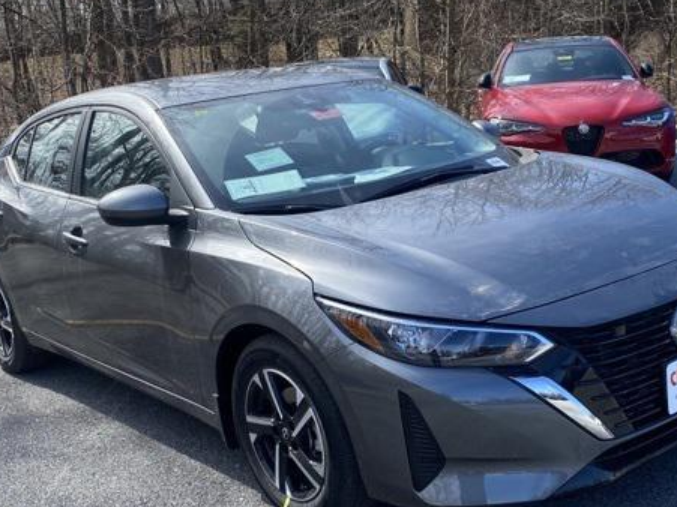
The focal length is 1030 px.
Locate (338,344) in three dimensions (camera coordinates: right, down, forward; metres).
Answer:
(0.00, 0.29, 3.31)

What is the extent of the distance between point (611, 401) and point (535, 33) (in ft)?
53.9

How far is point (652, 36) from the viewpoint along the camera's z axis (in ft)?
76.2

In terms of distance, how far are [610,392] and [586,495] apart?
2.37ft

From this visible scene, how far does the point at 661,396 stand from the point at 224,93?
2.44 metres

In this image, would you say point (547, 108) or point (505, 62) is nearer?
point (547, 108)

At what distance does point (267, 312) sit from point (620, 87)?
23.8 ft

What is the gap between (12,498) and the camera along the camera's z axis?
14.1 feet

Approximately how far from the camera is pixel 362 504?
3.52 m

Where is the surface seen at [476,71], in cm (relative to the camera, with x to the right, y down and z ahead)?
(224, -295, 1671)

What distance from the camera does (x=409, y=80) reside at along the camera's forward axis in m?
17.3

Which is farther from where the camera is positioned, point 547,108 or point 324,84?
point 547,108

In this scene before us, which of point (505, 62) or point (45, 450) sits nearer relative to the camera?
point (45, 450)

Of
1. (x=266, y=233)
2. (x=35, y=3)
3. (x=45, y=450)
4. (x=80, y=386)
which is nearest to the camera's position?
(x=266, y=233)

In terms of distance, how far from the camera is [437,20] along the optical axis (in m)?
16.6

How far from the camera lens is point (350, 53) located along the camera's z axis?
19184 mm

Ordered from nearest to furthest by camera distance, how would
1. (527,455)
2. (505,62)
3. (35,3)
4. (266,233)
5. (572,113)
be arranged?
(527,455), (266,233), (572,113), (505,62), (35,3)

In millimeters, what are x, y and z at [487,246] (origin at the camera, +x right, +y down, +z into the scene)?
(504, -23, 3471)

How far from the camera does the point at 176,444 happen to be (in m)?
4.68

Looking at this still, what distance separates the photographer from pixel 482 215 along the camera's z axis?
149 inches

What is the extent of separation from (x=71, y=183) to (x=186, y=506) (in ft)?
5.85

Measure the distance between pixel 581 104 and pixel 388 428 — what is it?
6814 mm

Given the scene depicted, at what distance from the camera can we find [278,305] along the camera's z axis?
3.53m
